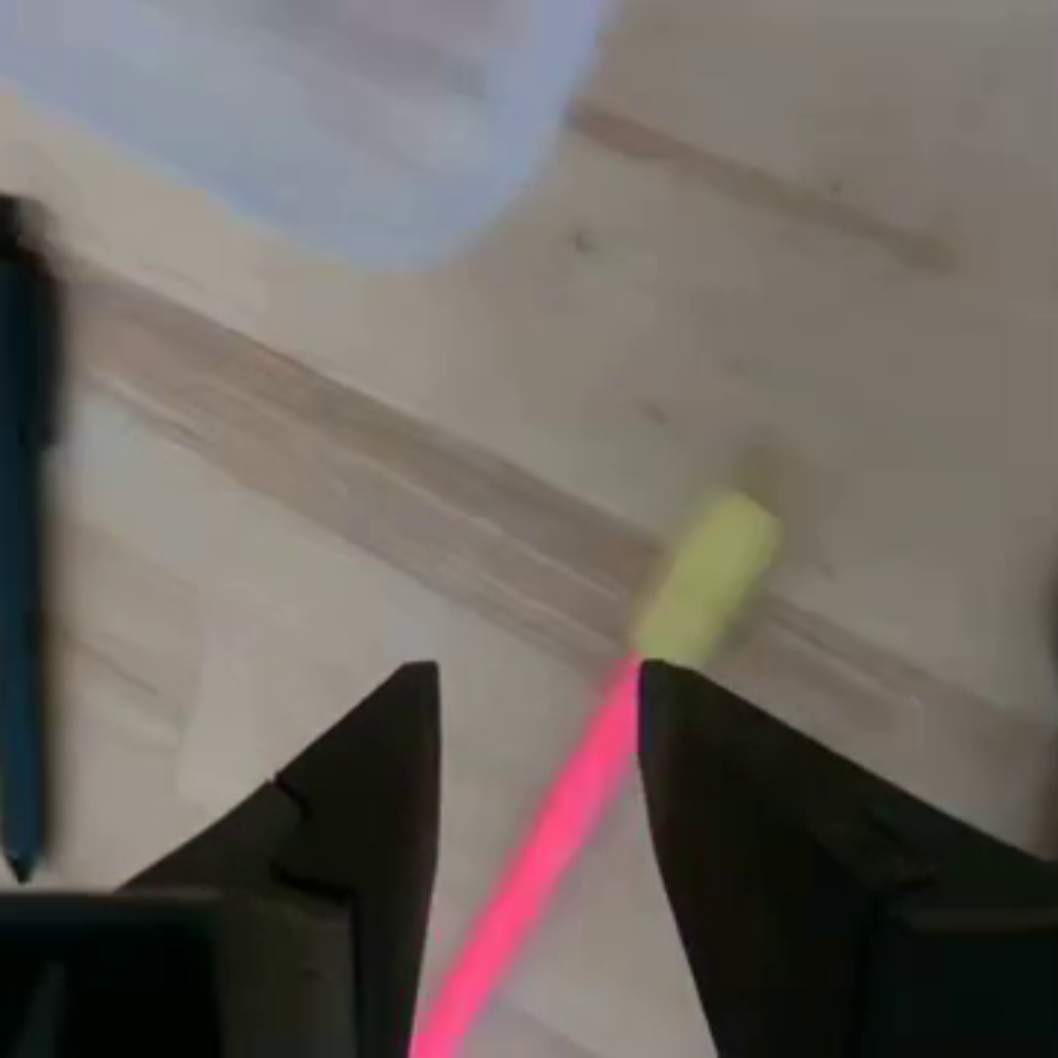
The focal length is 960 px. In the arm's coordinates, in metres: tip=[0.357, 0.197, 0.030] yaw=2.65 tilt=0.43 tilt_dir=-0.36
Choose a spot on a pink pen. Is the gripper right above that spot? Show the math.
Pink pen: at (536, 839)
Where the gripper would land: (608, 589)
Offset right in the picture: about -0.007 m
Offset up in the picture: about -0.044 m
Picture right, in the arm's axes = (cos(yaw), sin(yaw)) = (cos(2.65), sin(2.65)) = (-0.882, 0.472)
Picture up, in the arm's axes = (-sin(yaw), cos(yaw)) = (-0.472, -0.882)
Move = offset right * picture right + offset up * picture up = -0.007 * (-0.882, 0.472) + (-0.044) * (-0.472, -0.882) = (0.027, 0.036) m
Target = tip + move = (0.357, 0.197) + (0.027, 0.036) = (0.384, 0.233) m
Distance to move = sqrt(0.027^2 + 0.036^2) = 0.045 m
Lined up (within 0.02 m)? 0.045 >= 0.02, so no
